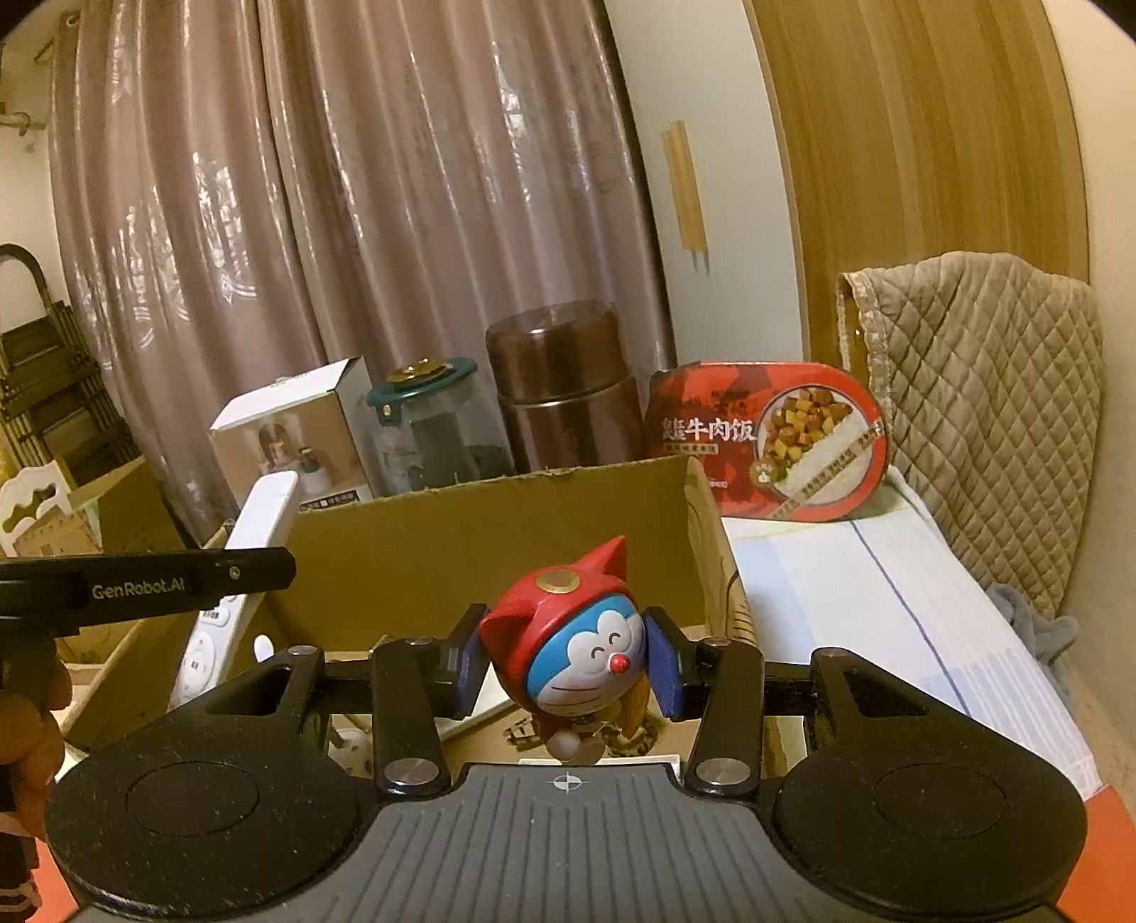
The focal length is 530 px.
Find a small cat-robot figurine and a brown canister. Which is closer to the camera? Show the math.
Small cat-robot figurine: pixel (566, 636), depth: about 11.8 cm
Brown canister: pixel (566, 385), depth: about 39.2 cm
Comparison: 11.8 < 39.2
Closer: small cat-robot figurine
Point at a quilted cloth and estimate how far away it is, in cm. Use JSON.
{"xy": [984, 347], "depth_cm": 40.9}
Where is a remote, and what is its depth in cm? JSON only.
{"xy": [266, 517], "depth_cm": 21.7}
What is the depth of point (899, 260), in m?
0.435
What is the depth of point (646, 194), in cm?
111.0
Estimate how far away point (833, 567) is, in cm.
36.1
